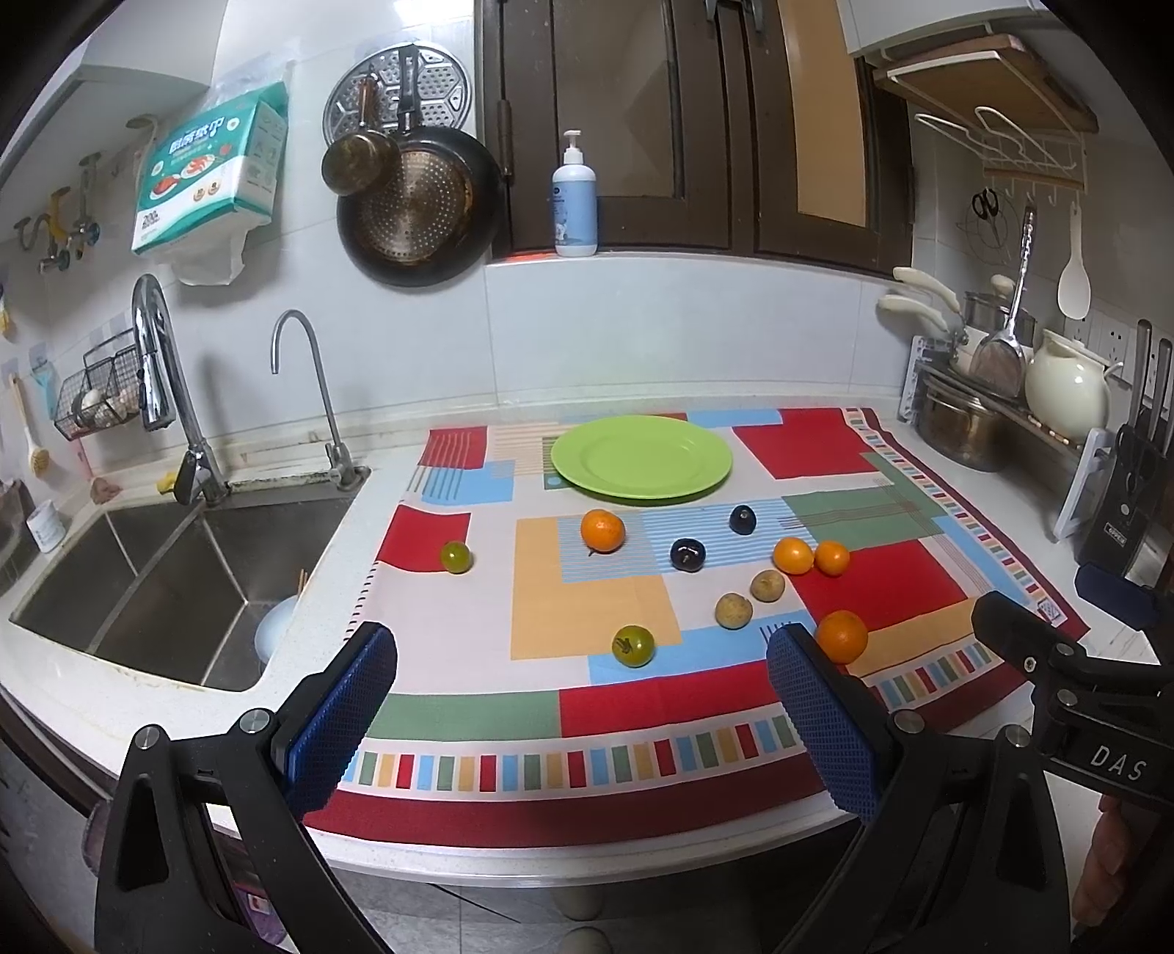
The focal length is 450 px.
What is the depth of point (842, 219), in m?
0.574
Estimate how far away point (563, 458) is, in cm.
53.2
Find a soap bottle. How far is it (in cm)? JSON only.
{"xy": [576, 198], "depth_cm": 49.4}
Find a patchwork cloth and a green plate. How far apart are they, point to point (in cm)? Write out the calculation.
Patchwork cloth: pixel (830, 445), depth ≈ 58.4 cm
Green plate: pixel (643, 459), depth ≈ 55.1 cm
Gap in the image plane ≈ 28.8 cm
Depth gap = 58.4 − 55.1 = 3.3 cm
Total distance = √(gap in the image plane² + depth gap²) = √(28.8² + 3.3²) = 29.0 cm
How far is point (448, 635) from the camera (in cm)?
32.5
